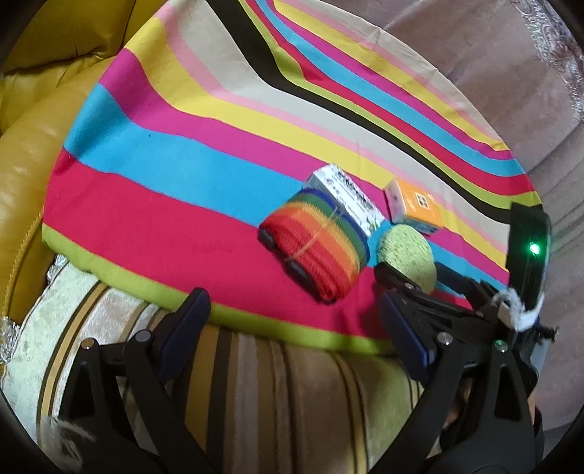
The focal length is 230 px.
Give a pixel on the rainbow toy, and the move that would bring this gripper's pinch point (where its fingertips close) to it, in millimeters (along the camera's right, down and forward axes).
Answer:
(314, 248), offset (13, -23, 8)

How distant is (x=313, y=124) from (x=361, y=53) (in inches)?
12.74

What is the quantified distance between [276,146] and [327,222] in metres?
0.113

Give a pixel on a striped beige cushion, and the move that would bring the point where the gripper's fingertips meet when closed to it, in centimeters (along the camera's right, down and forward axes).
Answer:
(256,394), offset (-1.9, 4.6, -4.4)

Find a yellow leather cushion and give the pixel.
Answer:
(33, 153)

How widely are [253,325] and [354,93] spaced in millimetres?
447

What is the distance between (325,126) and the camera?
0.896ft

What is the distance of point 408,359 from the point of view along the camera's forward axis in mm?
71

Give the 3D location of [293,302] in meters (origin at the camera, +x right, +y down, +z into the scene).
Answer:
(-0.001, 0.051, 0.149)

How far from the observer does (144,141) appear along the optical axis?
16.0 cm

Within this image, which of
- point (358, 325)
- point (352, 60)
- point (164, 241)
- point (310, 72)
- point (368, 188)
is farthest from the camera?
point (352, 60)

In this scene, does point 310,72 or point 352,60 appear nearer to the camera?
point 310,72

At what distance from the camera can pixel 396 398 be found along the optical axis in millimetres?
109

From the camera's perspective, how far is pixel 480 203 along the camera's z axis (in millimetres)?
401

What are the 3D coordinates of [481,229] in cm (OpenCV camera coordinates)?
(39.1, 0.1, 35.0)

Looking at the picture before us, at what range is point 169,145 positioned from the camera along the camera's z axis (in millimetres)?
169

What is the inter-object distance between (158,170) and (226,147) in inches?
2.64

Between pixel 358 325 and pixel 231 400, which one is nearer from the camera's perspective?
pixel 231 400

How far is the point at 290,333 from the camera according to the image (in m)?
0.136

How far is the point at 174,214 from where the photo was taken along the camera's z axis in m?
0.145
